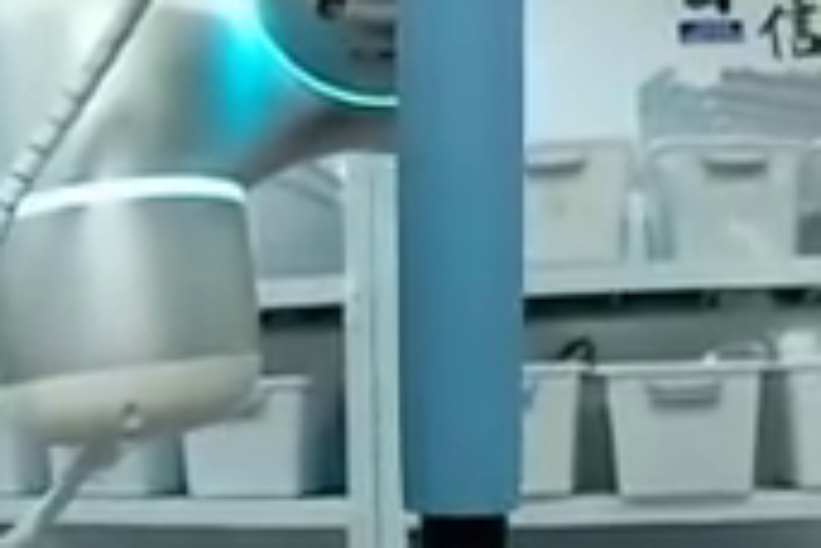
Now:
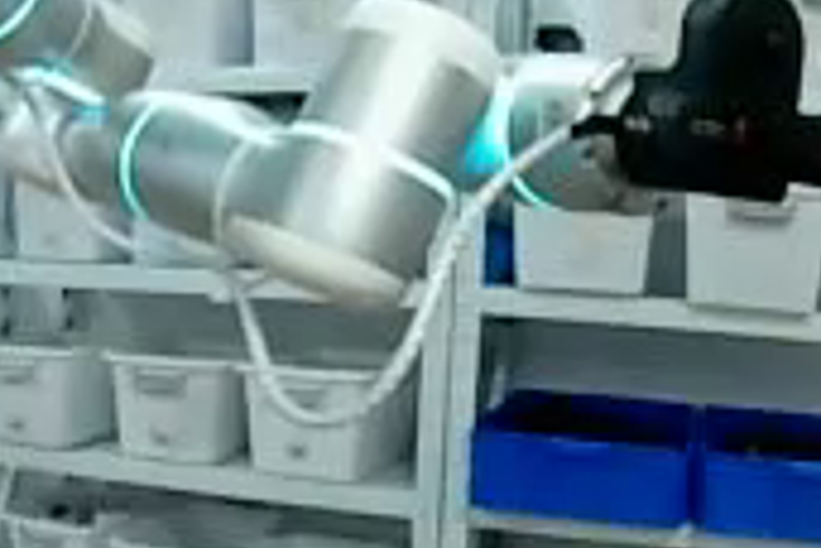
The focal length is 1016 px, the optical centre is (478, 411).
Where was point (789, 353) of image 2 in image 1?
[732, 535]
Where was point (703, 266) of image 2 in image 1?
[632, 457]
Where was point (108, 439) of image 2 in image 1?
out of view
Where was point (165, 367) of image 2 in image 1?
out of view
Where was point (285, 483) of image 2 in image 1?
out of view
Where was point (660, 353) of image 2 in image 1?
out of view
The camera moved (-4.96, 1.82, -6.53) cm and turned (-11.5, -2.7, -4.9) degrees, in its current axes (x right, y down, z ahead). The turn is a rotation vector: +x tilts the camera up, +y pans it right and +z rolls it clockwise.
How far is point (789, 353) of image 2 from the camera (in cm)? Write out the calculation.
In image 1: (732, 535)
Lens distortion: too large to triangulate
Depth by eye ~ 235.3 cm
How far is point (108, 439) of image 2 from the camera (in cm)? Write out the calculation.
In image 1: out of view, so can't triangulate
Depth by eye ~ 227.8 cm
